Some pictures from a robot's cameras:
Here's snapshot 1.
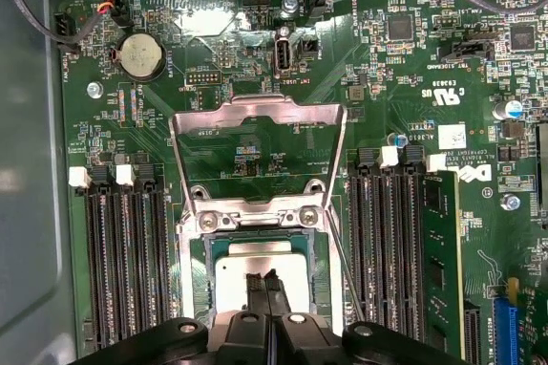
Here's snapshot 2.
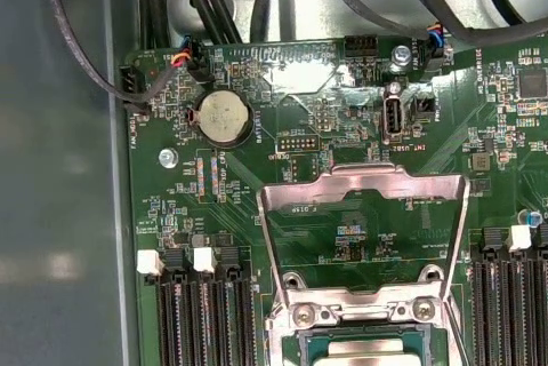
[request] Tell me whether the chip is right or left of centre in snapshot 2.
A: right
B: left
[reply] A
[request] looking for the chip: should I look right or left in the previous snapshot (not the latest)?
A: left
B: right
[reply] B
